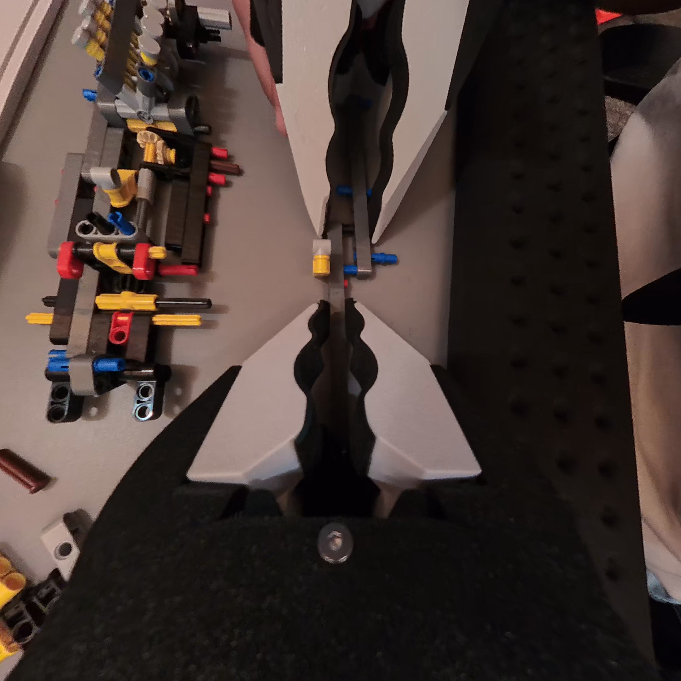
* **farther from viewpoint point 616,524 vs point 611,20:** point 611,20
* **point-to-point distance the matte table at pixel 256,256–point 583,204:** 189 mm
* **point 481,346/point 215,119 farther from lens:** point 215,119
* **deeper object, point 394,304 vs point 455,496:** point 394,304
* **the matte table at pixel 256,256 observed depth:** 152 mm
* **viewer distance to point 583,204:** 169 mm
